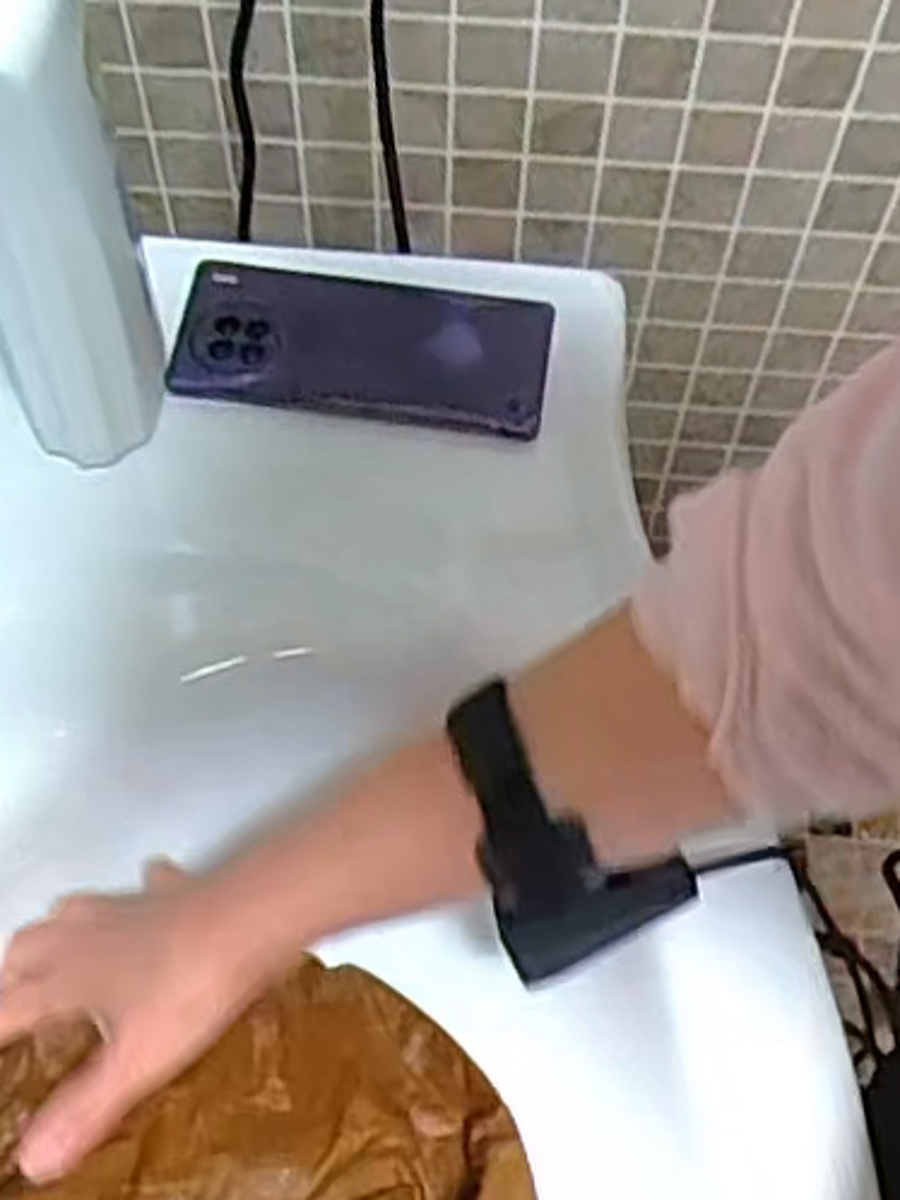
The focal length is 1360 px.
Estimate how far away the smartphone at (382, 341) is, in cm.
61.1
